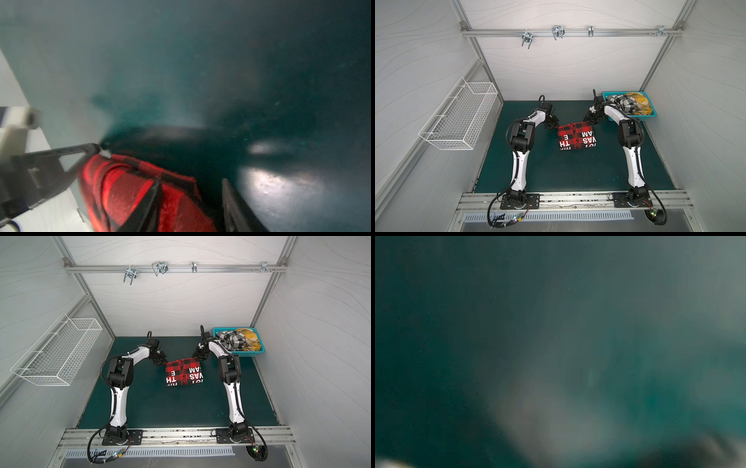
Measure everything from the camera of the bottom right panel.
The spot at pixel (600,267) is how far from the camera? 72 mm
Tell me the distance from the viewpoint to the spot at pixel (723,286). 97 mm
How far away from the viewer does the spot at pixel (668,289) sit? 86 mm
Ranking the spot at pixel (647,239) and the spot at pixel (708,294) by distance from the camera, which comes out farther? the spot at pixel (708,294)
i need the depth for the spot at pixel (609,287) 76 mm
